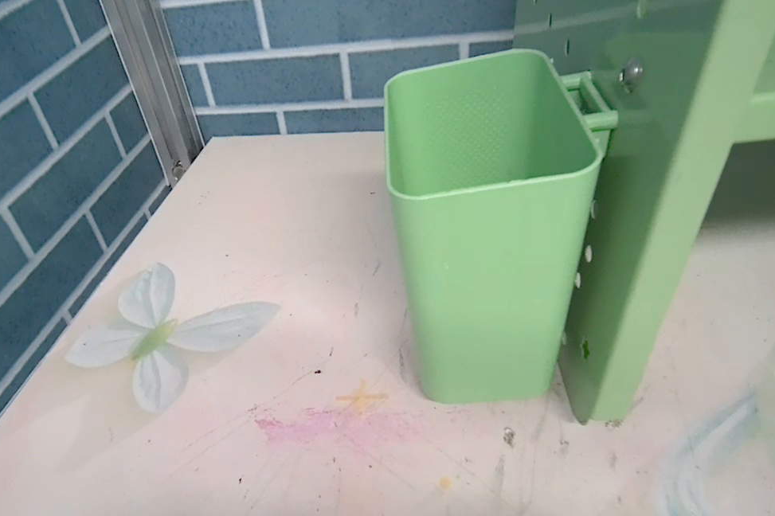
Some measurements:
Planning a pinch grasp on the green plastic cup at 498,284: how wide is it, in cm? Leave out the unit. 5.7
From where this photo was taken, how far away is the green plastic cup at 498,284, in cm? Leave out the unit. 18.2
